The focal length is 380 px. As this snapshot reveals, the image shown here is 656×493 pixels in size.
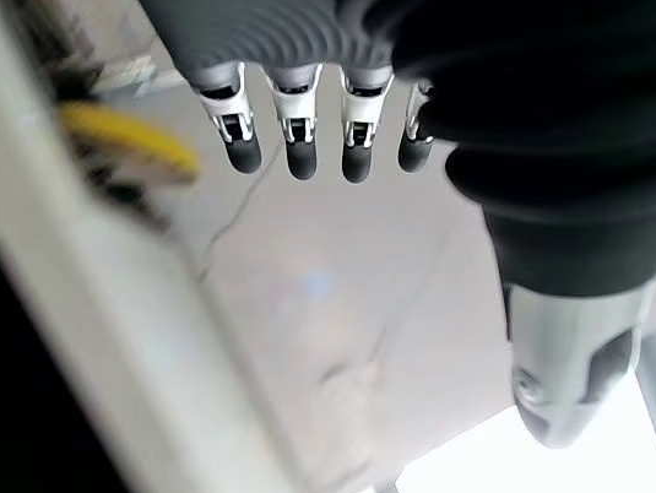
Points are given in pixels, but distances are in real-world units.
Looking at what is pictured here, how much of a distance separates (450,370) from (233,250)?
1.650ft

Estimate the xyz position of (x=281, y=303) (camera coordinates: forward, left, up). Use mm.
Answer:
(732, 89, -110)

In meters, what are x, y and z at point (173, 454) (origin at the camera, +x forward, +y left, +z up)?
(0.213, 0.088, -0.118)

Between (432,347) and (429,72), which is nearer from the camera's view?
(429,72)

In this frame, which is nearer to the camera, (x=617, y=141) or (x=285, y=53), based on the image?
(x=617, y=141)

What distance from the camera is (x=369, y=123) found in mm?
212

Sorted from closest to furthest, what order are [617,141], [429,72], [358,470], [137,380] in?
[617,141]
[429,72]
[137,380]
[358,470]

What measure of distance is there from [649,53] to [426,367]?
0.757 m

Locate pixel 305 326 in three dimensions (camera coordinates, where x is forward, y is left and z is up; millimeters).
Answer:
(735, 43, -157)

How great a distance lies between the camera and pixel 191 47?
141mm

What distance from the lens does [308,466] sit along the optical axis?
712mm

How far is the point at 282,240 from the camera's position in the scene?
0.742m

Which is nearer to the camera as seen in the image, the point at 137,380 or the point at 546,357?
the point at 546,357

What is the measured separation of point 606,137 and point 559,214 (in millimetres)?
15

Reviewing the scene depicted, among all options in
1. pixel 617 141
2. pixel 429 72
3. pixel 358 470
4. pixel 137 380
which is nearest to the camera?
pixel 617 141

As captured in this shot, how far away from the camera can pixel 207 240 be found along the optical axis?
72.3cm

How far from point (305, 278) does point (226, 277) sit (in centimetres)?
14.7

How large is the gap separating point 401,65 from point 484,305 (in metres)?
0.765

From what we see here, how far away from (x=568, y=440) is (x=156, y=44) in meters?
0.837

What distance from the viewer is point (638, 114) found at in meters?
0.065

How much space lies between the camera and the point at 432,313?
0.773 meters

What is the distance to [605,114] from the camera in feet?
0.219

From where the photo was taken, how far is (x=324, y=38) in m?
0.125
